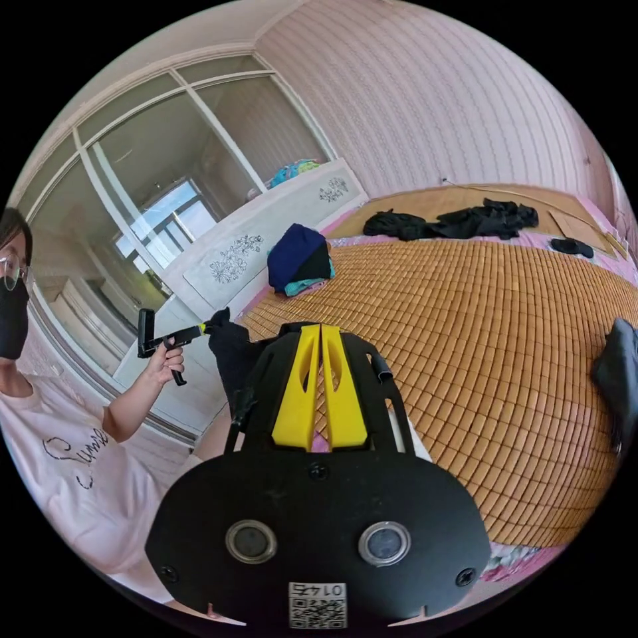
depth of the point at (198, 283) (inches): 42.0
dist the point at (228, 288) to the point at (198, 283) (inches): 8.3
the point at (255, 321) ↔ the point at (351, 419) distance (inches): 40.5
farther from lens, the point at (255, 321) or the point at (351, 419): point at (255, 321)
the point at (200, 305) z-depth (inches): 43.3
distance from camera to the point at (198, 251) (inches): 40.3
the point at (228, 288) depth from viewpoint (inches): 46.5
